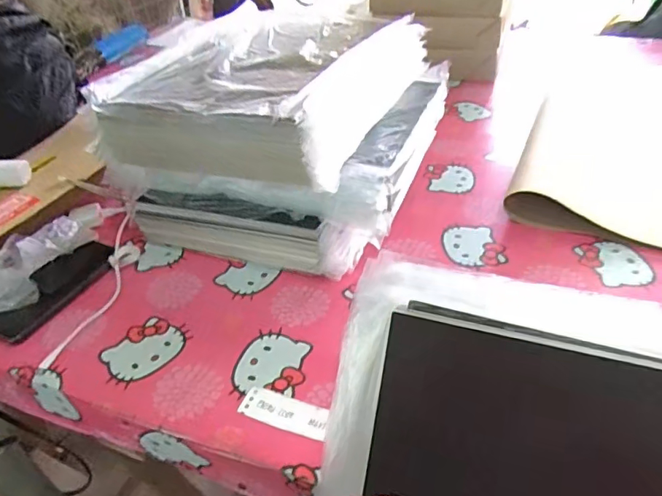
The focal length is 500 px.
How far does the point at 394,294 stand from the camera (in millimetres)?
350

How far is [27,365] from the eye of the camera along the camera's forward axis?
530 mm

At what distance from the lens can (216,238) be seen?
2.114 feet

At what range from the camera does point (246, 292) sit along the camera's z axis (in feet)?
1.954

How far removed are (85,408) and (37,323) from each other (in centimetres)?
12.4

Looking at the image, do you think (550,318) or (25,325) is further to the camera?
(25,325)

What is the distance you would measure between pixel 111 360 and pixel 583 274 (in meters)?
0.528

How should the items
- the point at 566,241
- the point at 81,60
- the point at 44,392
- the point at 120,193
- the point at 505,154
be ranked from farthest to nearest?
1. the point at 81,60
2. the point at 505,154
3. the point at 120,193
4. the point at 566,241
5. the point at 44,392

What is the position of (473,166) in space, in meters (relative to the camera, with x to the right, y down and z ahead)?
(0.221, -0.126, 0.768)

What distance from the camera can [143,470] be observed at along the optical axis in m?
1.054

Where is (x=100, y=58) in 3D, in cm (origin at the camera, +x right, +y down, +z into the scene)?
(-54.5, -45.0, 120.7)

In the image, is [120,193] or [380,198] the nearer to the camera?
[380,198]

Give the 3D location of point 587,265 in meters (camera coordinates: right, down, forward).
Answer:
(0.301, 0.021, 0.579)

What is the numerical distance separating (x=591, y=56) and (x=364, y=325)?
3.421 ft

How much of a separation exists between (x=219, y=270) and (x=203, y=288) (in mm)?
34

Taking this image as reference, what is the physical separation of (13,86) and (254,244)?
1.438 ft

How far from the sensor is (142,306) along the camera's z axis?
58.2cm

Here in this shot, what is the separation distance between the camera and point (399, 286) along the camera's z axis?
0.353m

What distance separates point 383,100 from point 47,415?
1.789 ft

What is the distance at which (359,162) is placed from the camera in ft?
1.775

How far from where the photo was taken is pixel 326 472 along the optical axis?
36.2 centimetres

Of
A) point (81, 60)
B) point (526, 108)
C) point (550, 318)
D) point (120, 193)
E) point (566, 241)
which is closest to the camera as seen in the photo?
point (550, 318)
